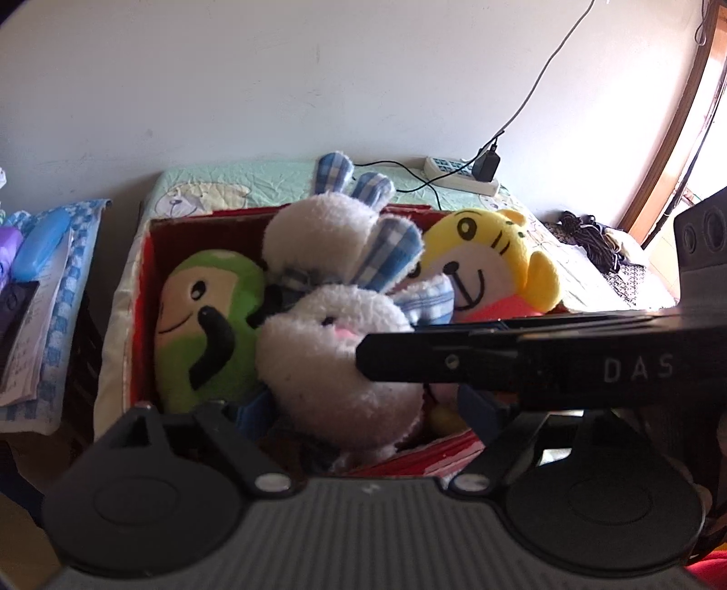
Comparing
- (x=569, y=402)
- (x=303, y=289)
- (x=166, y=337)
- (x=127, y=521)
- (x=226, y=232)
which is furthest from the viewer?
(x=226, y=232)

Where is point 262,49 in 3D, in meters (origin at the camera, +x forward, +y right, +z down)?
(0.431, -0.188, -0.427)

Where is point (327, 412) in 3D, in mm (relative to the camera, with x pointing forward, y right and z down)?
(122, -18, 42)

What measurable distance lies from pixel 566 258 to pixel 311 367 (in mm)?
631

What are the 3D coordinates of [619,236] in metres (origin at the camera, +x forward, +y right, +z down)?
(1.075, 0.981, -0.262)

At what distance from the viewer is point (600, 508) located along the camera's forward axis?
0.142 feet

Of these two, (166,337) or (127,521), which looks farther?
(166,337)

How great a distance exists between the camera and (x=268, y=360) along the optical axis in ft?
0.43

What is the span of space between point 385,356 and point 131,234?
69.4 centimetres

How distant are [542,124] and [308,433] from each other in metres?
0.95

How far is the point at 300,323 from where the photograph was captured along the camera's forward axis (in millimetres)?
138

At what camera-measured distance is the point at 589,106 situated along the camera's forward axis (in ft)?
2.41

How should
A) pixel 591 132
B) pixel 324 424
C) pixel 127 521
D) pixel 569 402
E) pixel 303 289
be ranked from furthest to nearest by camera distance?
pixel 591 132
pixel 303 289
pixel 324 424
pixel 569 402
pixel 127 521

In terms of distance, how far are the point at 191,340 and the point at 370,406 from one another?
0.10 m

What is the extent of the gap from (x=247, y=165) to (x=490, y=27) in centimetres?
58.2

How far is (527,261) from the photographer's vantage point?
0.760 feet

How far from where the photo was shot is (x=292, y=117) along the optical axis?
0.55 m

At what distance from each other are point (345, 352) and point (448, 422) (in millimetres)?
98

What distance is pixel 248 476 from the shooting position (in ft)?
0.20

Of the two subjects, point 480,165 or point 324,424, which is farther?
point 480,165

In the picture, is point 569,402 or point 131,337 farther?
point 131,337

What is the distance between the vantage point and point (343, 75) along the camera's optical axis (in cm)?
51.8

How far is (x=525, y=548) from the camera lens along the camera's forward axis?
0.128ft
